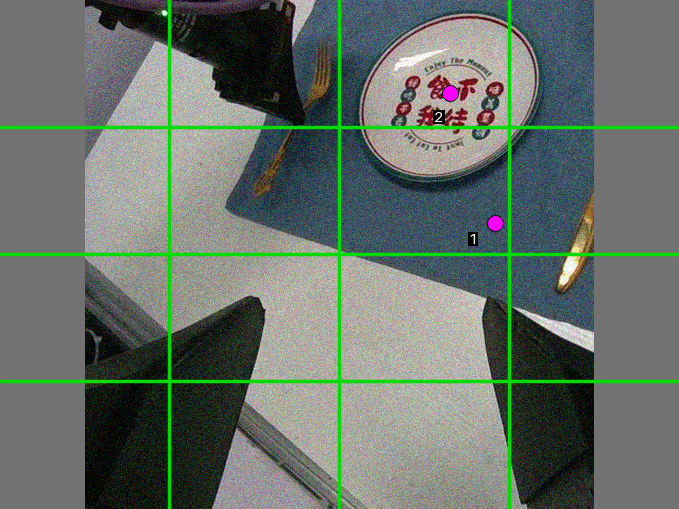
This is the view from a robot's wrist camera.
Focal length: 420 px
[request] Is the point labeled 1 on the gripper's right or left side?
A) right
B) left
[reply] A) right
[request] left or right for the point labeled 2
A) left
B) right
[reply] B) right
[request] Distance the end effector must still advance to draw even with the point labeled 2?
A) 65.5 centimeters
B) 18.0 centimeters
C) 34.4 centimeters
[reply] C) 34.4 centimeters
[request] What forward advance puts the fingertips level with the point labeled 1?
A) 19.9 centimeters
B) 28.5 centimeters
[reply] A) 19.9 centimeters
